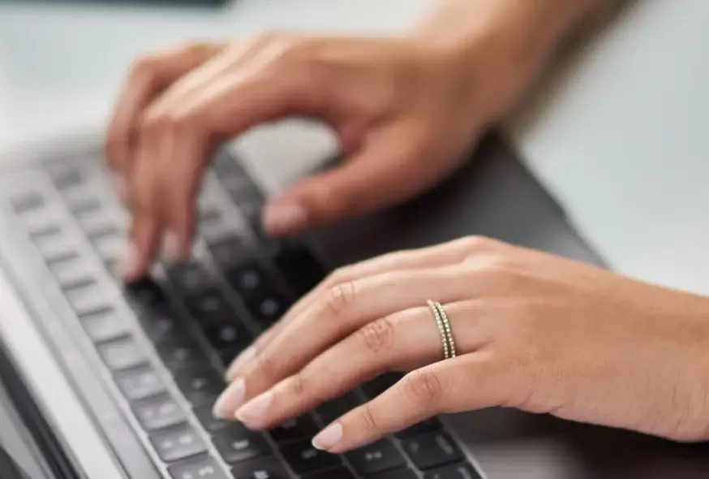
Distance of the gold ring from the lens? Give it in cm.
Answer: 46.8 centimeters
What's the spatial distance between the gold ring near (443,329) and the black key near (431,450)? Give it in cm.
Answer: 3.6 centimeters
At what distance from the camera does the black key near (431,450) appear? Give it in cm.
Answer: 46.5 centimeters
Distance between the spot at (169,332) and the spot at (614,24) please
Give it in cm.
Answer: 22.1 centimeters
